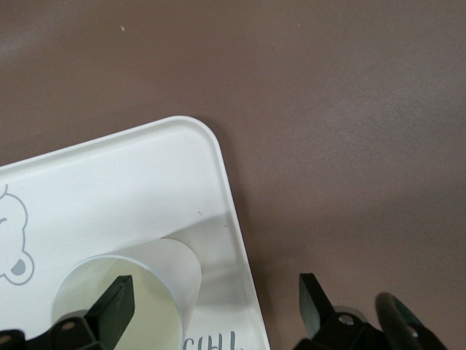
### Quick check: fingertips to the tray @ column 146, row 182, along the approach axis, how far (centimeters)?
7.8 cm.

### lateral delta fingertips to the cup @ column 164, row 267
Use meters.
Left 0.031 m.

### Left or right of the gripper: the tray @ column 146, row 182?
Left.

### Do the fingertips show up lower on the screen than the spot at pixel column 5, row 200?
Yes.

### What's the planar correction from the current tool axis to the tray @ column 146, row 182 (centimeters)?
Left 6.2 cm; up 4.6 cm.

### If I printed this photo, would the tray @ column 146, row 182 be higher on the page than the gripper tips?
Yes.

